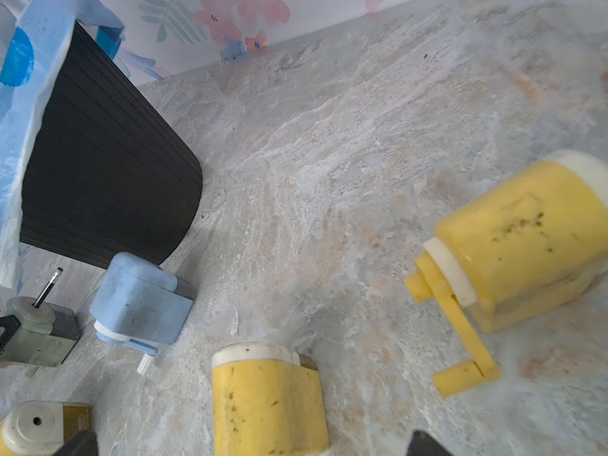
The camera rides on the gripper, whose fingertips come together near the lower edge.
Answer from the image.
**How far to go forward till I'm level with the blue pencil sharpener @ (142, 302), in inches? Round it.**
7 in

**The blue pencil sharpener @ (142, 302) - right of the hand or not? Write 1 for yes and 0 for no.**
0

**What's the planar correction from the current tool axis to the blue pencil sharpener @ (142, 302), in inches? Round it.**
left 4 in, down 3 in

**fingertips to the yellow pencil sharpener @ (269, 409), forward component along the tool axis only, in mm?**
61 mm

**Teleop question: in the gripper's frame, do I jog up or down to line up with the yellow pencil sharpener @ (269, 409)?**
down

